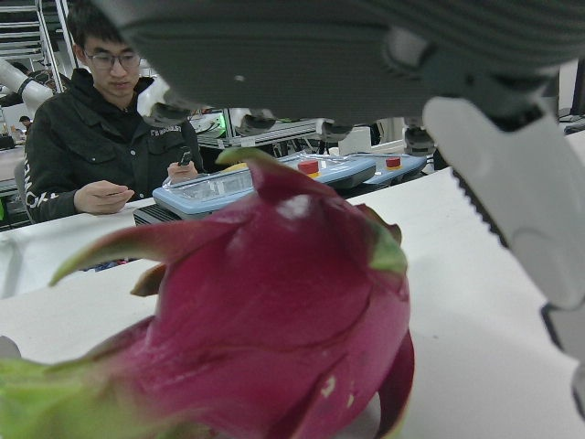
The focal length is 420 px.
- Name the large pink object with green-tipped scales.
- a dragon fruit
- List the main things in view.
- dragon fruit, seated man, robot gripper, white table, blue-edged devices with red buttons
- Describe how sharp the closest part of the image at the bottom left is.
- The bottom left is blurry and out of focus.
- For point (448, 104) and point (437, 305), whose distance to the camera is larger?
- point (437, 305)
- How far is the dragon fruit at pixel (275, 320) to the seated man at pixel (101, 137)?
- about 127.6 cm
- Which of these two is further from the camera: the seated man at pixel (101, 137), point (161, 326)?
- the seated man at pixel (101, 137)
- Give me the depth of the dragon fruit at pixel (275, 320).
- about 13.2 cm
